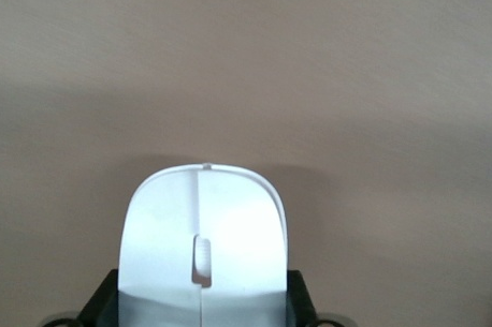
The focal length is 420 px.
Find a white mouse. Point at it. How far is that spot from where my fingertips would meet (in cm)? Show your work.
Where the fingertips would meet: pixel (205, 306), depth ≈ 16.4 cm
White mouse: pixel (202, 276), depth ≈ 13.0 cm
Forward = object depth − fingertip depth = 13.0 − 16.4 = -3.4 cm
Right of the fingertips ≈ 0.1 cm
Down from the fingertips ≈ -2.3 cm
Distance = √(forward² + right² + down²) = √((-3.4)² + 0.1² + (-2.3)²) = 4.1 cm
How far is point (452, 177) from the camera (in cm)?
17.8
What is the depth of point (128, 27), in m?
0.18
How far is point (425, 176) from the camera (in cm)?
17.9
